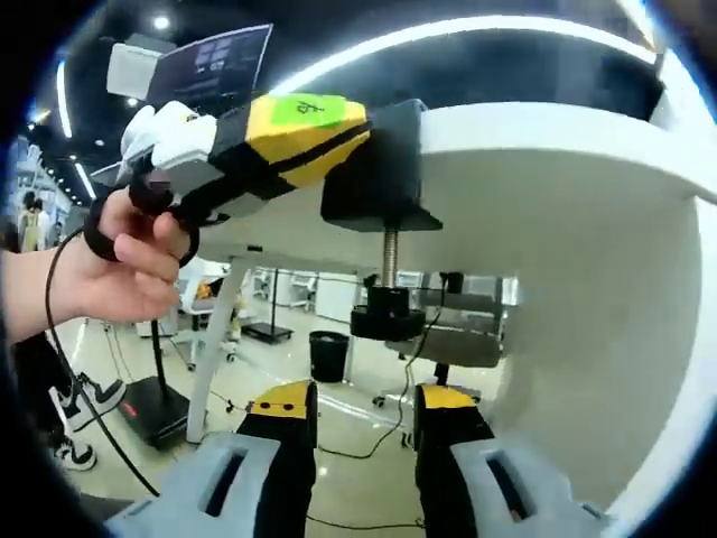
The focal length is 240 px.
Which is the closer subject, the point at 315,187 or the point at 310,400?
the point at 310,400

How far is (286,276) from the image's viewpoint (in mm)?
3492

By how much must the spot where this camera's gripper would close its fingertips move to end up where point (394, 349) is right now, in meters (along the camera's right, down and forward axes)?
(0.093, 0.268, 0.798)

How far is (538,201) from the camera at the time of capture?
3.99 inches

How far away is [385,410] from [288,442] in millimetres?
1182

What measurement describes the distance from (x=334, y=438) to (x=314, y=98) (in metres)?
1.042

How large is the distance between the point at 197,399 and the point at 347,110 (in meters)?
0.870

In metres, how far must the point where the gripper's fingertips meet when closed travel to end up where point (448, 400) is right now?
0.052

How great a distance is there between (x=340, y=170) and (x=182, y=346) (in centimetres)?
182.1

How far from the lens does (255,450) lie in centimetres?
4.9

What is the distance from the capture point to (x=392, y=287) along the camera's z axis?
0.114m

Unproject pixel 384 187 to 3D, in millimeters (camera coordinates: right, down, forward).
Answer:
(6, -33, 90)

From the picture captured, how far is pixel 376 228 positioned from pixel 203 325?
1.659m

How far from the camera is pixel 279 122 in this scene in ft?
0.237

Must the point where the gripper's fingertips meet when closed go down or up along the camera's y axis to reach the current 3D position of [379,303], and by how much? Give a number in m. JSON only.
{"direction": "up", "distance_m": 0.040}

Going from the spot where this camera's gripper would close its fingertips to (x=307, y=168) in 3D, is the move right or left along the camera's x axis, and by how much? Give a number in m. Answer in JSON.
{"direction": "left", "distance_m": 0.039}

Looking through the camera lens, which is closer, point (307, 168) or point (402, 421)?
point (307, 168)

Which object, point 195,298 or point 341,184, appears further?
point 195,298

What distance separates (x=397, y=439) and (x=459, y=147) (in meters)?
1.046

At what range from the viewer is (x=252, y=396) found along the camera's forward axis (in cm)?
98.1

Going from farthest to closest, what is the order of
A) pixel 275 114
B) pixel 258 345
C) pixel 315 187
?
pixel 258 345
pixel 315 187
pixel 275 114

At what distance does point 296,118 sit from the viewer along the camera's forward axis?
0.244 feet

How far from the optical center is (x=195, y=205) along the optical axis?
9.8cm

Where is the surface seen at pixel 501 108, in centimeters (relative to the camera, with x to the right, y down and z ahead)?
(5.3, -6.5, 6.8)

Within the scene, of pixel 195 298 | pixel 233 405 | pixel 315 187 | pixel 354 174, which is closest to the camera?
pixel 354 174

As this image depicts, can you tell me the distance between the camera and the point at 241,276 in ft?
1.967

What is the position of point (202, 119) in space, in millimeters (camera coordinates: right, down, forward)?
(-73, -66, 68)
